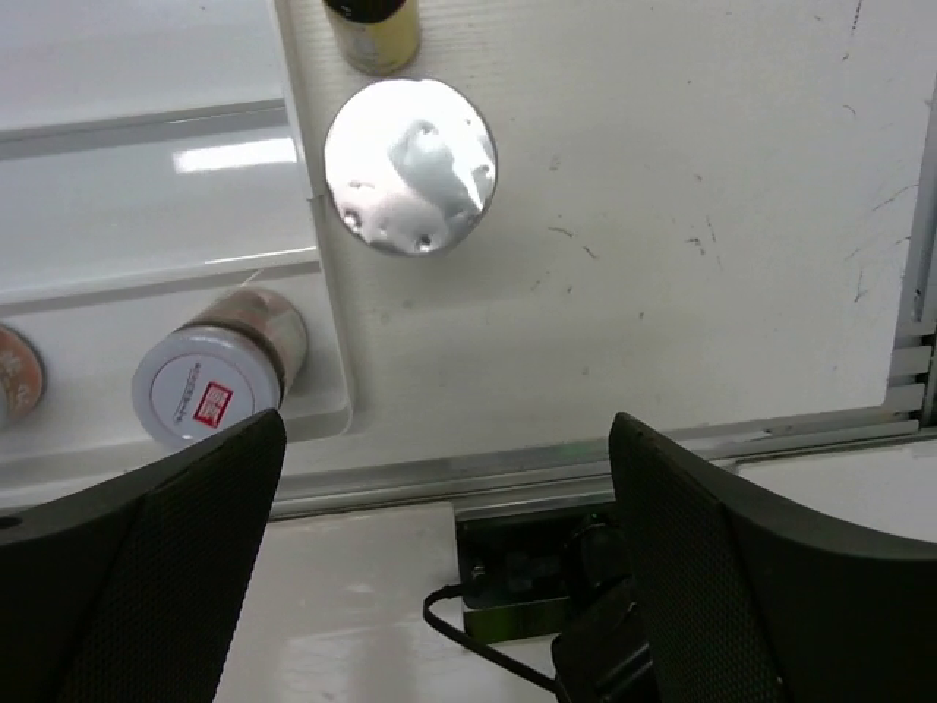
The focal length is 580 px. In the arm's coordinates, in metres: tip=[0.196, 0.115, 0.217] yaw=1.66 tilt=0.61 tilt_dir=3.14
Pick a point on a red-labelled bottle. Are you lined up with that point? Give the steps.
Red-labelled bottle: at (220, 374)
Where the gripper would land if it went straight down: (436, 293)
Gap right in the picture ≈ -0.096 m
Gap up in the picture ≈ -0.019 m
Picture right, in the arm's axes = (cos(yaw), sin(yaw)) = (cos(1.66), sin(1.66)) = (-0.089, 0.996)
Picture up, in the arm's axes = (-sin(yaw), cos(yaw)) = (-0.996, -0.089)
Move = gap right * picture right + gap up * picture up = -0.096 * (-0.089, 0.996) + (-0.019) * (-0.996, -0.089) = (0.027, -0.094) m
Goal = tip + move = (0.196, 0.115) + (0.027, -0.094) = (0.223, 0.021) m
Distance to move = sqrt(0.027^2 + (-0.094)^2) = 0.098 m
Lined up (within 0.02 m)? 0.098 >= 0.02, so no
